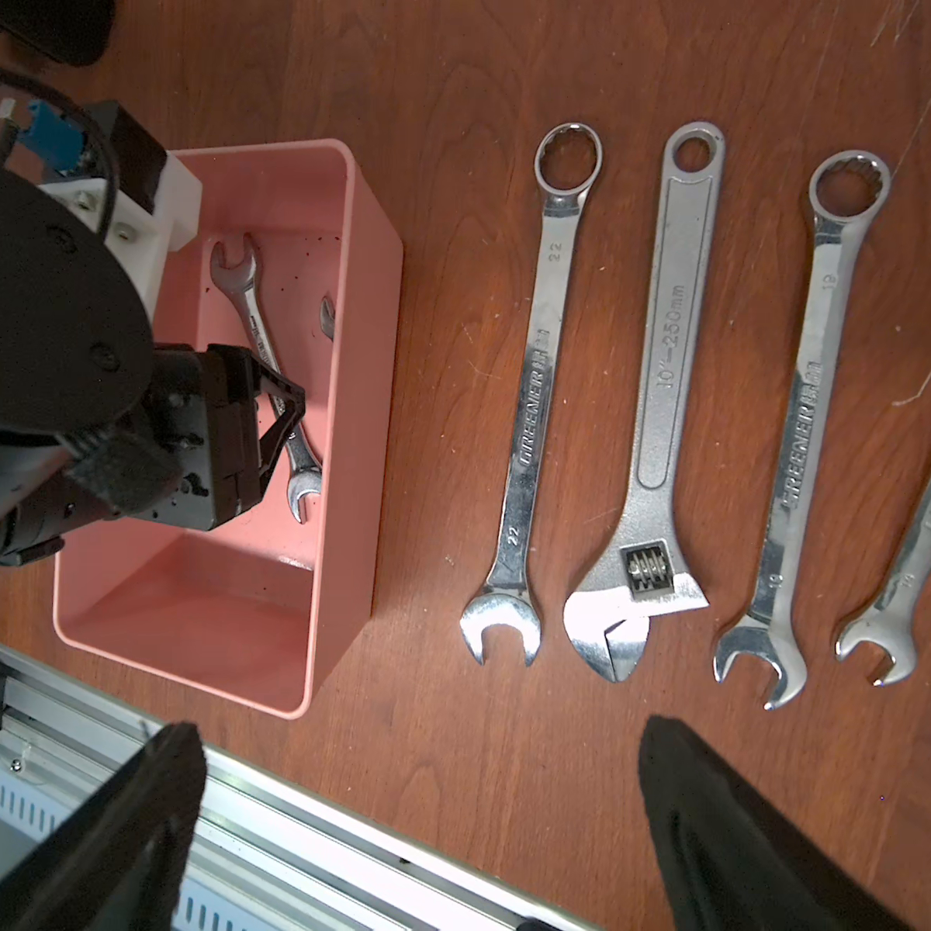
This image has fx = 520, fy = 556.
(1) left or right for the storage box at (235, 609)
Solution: left
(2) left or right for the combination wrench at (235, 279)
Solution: left
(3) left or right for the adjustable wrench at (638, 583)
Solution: right
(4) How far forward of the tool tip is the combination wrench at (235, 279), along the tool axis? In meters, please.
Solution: 0.268
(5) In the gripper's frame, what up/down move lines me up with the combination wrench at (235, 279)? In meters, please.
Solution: 0.038 up
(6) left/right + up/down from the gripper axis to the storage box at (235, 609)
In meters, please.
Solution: 0.125 left and 0.132 down
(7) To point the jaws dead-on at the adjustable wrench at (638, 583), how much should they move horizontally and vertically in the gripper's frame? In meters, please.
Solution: 0.098 right and 0.075 down
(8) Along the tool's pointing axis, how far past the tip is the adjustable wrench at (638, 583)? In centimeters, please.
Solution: 14.0
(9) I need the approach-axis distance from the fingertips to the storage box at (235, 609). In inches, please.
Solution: 7.4
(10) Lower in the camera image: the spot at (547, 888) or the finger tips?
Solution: the spot at (547, 888)
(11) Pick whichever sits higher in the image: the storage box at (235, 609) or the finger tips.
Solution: the storage box at (235, 609)
